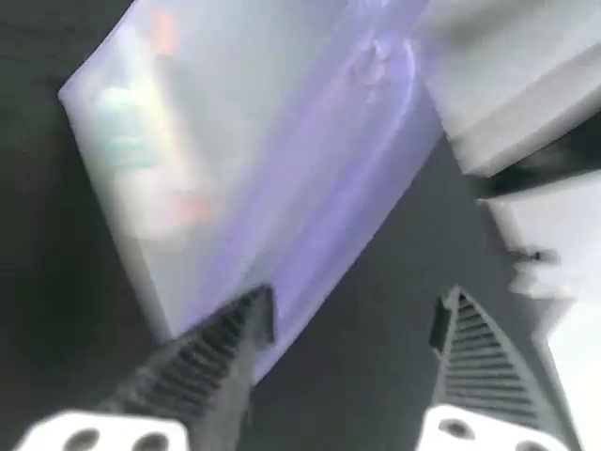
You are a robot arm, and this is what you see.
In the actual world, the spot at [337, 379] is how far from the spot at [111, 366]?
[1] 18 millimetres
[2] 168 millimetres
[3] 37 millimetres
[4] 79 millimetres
[2] 168 millimetres

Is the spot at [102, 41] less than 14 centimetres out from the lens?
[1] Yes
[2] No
[2] No

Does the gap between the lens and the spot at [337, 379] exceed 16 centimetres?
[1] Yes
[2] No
[1] Yes

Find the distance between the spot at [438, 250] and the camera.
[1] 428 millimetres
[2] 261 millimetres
[1] 428 millimetres

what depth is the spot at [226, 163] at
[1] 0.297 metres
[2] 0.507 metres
[1] 0.297 metres

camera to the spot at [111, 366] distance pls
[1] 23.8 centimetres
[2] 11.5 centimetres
[1] 23.8 centimetres

